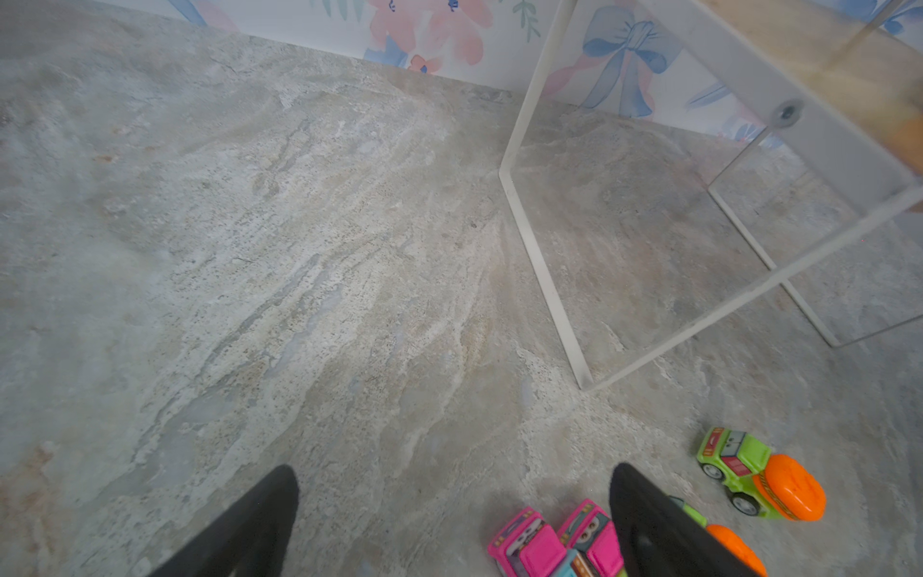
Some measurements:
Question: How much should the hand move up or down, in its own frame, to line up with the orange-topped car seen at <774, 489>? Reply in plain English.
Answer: The TCP, moving up or down in gripper coordinates to center on the orange-topped car seen at <774, 489>, needs to go 0.085 meters down.

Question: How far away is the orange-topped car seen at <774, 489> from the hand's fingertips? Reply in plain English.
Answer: The orange-topped car seen at <774, 489> is located 0.207 meters from the end effector's fingertips.

